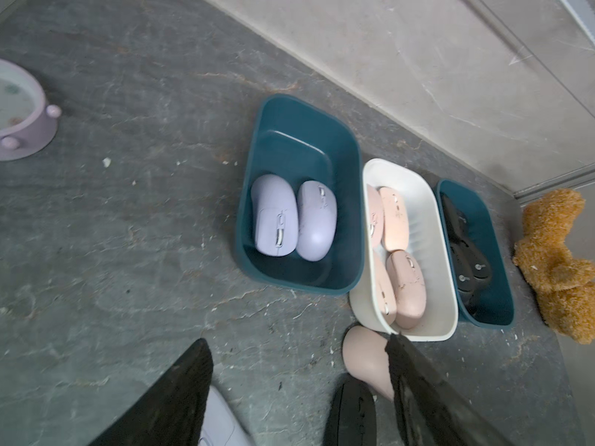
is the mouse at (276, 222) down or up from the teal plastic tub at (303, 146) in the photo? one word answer down
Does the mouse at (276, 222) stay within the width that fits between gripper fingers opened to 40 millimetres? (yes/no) No.
